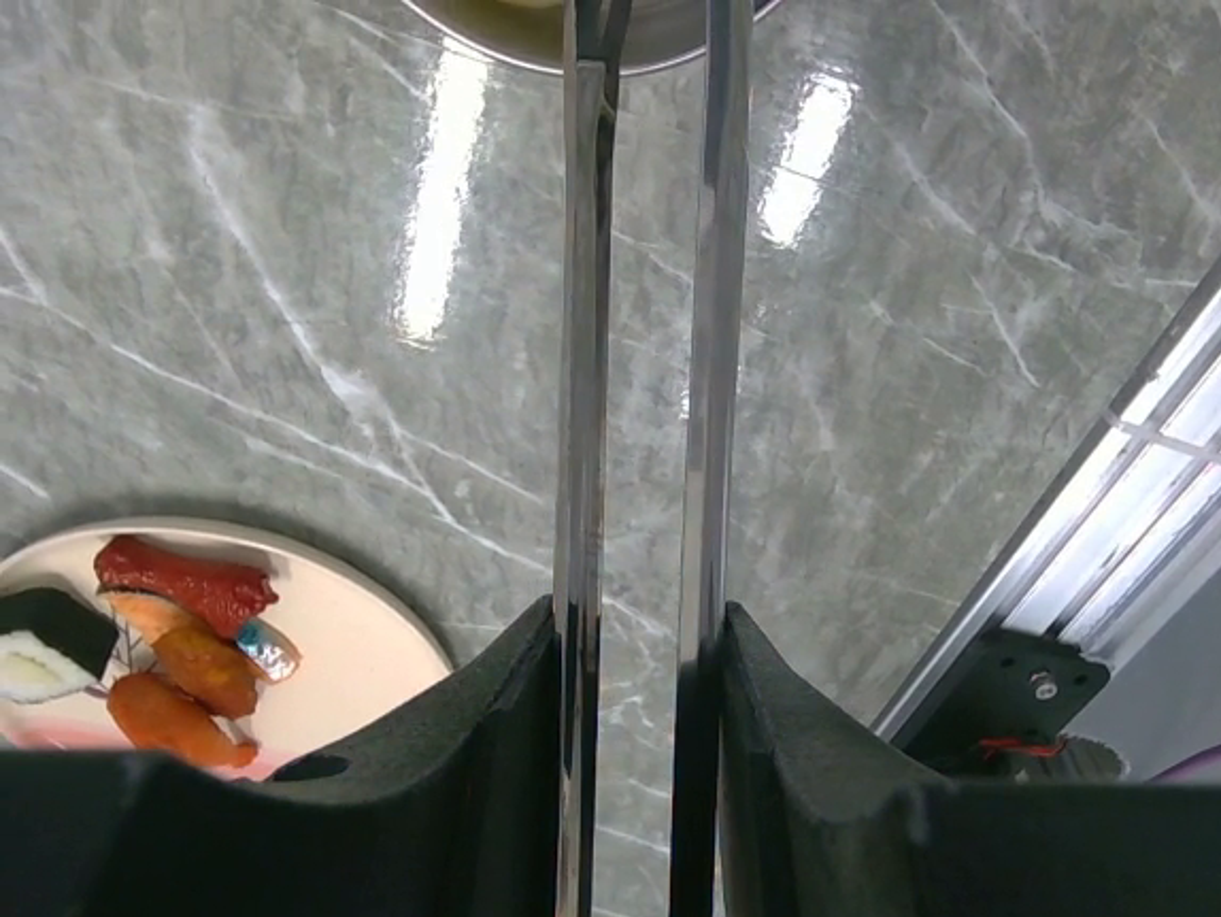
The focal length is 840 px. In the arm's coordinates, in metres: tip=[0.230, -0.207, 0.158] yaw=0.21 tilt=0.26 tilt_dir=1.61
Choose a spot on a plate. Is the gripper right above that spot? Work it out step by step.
Plate: at (371, 658)
Going straight down, the gripper lands at: (644, 300)
Error right in the picture ≈ -0.120 m
Error up in the picture ≈ -0.156 m
Picture right, in the arm's axes = (cos(yaw), sin(yaw)) = (cos(0.21), sin(0.21)) = (0.978, 0.208)
Picture up, in the arm's axes = (-sin(yaw), cos(yaw)) = (-0.208, 0.978)
Move = error right × picture right + error up × picture up = -0.120 × (0.978, 0.208) + (-0.156) × (-0.208, 0.978) = (-0.085, -0.178) m
New position = tip + move = (0.230, -0.207) + (-0.085, -0.178) = (0.145, -0.385) m
Distance to move = √((-0.085)² + (-0.178)²) = 0.197 m
Lined up (within 0.02 m)? 0.197 ≥ 0.02, so no
